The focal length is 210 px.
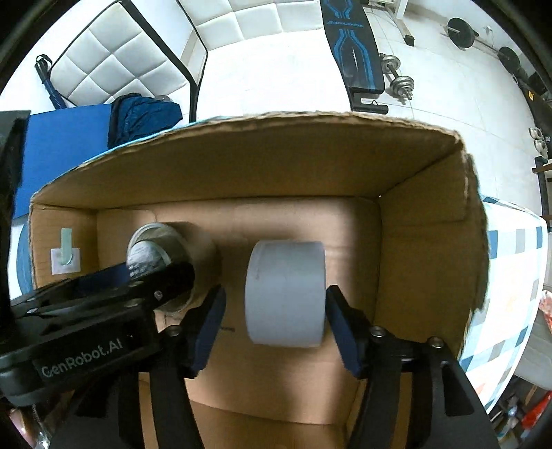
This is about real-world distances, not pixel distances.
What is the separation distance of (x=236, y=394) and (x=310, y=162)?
0.730ft

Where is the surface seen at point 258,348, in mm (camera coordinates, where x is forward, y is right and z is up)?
(167, -14, -100)

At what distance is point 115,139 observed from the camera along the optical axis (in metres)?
0.46

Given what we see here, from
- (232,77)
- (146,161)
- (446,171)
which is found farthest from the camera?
(232,77)

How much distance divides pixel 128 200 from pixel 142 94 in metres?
0.60

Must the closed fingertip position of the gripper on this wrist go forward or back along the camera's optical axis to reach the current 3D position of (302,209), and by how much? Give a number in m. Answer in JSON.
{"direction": "forward", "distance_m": 0.027}

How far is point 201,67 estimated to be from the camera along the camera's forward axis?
19.88 inches

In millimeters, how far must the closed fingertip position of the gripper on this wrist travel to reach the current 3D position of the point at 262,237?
49

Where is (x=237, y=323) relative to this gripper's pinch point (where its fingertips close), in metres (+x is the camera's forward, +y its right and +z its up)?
(0.041, -0.033, -0.040)

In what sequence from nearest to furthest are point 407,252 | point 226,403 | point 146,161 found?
point 146,161 < point 407,252 < point 226,403

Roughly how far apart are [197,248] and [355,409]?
0.21 m

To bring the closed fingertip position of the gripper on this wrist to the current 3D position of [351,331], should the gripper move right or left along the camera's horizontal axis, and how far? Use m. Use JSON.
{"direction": "right", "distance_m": 0.031}

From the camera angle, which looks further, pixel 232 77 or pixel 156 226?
pixel 232 77

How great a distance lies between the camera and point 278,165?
0.10 metres

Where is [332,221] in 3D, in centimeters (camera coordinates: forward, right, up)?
(15.3, 4.2, 0.9)

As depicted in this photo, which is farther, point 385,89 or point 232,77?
point 385,89

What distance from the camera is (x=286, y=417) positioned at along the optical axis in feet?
0.54

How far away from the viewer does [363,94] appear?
0.77m

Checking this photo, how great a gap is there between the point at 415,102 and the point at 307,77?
72.2cm

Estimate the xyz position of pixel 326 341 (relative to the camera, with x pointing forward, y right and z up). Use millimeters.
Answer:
(156, 42, -88)

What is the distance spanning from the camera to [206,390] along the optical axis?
17.9cm

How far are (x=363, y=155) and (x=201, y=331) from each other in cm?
10.2

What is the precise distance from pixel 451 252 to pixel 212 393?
9.67 inches

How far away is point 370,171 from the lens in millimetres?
93

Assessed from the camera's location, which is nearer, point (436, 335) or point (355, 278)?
point (436, 335)

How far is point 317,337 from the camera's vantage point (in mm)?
96

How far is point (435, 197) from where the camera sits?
70mm
